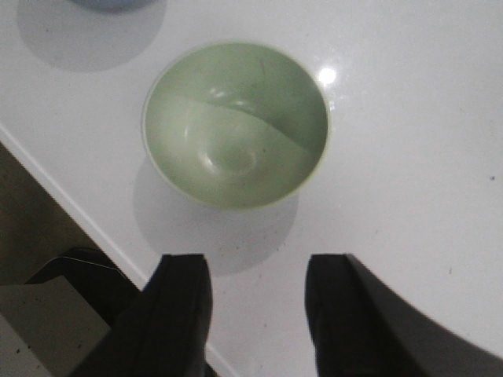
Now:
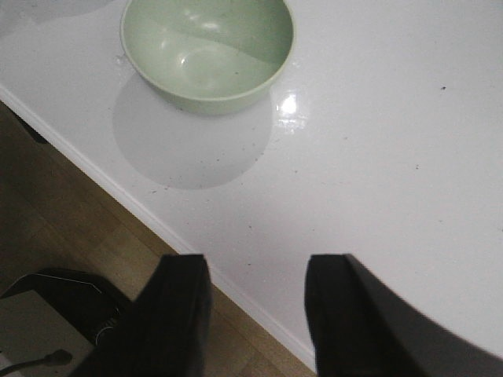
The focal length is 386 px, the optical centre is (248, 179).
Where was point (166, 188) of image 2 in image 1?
hidden
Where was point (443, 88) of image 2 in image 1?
[492, 178]
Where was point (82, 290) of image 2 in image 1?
[108, 275]
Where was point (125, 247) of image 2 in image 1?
hidden
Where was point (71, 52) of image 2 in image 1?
[94, 116]
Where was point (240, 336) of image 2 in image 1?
hidden
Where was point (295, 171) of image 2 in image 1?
hidden
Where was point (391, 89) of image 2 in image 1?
[433, 176]
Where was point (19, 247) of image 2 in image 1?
[50, 225]
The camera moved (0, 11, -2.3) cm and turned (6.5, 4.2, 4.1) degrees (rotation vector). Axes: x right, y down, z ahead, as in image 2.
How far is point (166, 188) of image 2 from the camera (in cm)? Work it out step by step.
Same point in image 1: hidden, so can't triangulate
Depth by eye ≈ 31.3 cm
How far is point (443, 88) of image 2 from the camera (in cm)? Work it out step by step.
Same point in image 1: (492, 178)
Lens distortion: small
Without the rotation = (492, 178) rotated by (-6.5, -4.2, -4.1) degrees = (456, 205)
Shift in y = 205 - 88 = 117 px
Pixels from centre = 205 - 179 = 26 px
Depth = (focal length * move down - pixels from centre * move ahead) / shift = (386 * 11 - 26 * (-2.3)) / 117 = (4246 - (-59.8)) / 117 = 4305.8 / 117 = 36.8 cm
